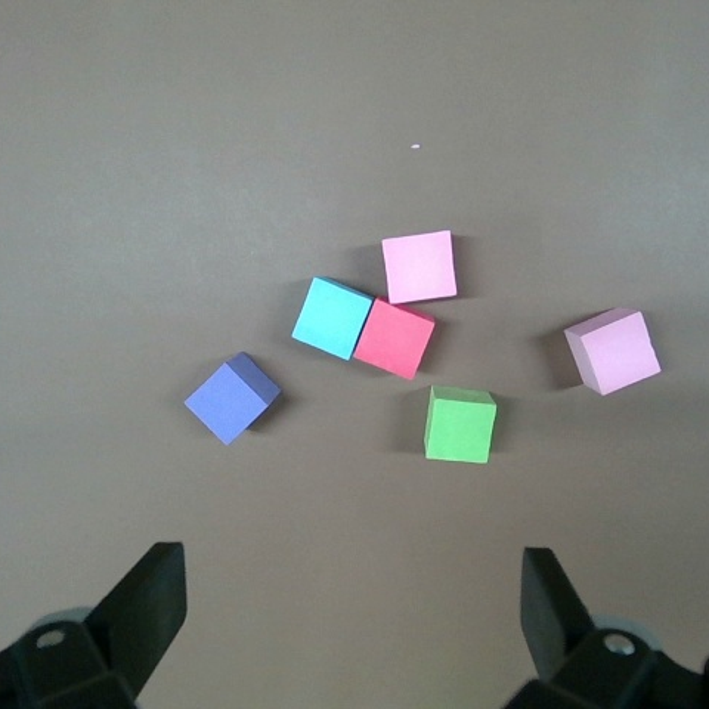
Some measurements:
Q1. With the camera looking straight north, which compass direction, east or west, leads from the pink block at (x=610, y=346) toward the pink-red block at (x=396, y=333)?
A1. west

Q2. After a horizontal flip (left swapped with right), which half of the image would the pink block at (x=610, y=346) be in, left or right?
A2. left

Q3. When passing the light blue block at (x=334, y=310) over to the green block at (x=460, y=429), does the object travel leftward in the photo?
A3. no

Q4. Would a rightward swipe starting at the green block at (x=460, y=429), as seen by the camera, head toward the light blue block at (x=334, y=310)?
A4. no

